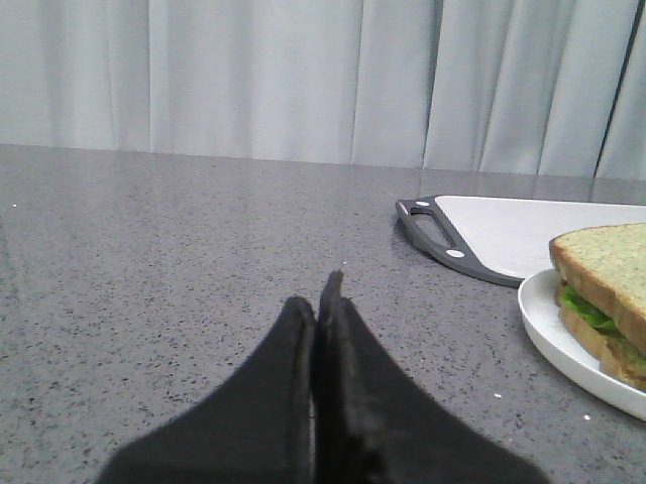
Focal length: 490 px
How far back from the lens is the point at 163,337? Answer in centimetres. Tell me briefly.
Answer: 29.7cm.
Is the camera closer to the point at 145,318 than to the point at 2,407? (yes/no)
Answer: no
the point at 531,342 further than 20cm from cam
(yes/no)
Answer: yes
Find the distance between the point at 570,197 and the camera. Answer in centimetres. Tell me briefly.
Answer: Estimated at 67.0cm.
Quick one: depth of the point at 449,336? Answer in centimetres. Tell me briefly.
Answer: 31.7cm or so.
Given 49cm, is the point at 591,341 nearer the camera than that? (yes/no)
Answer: yes
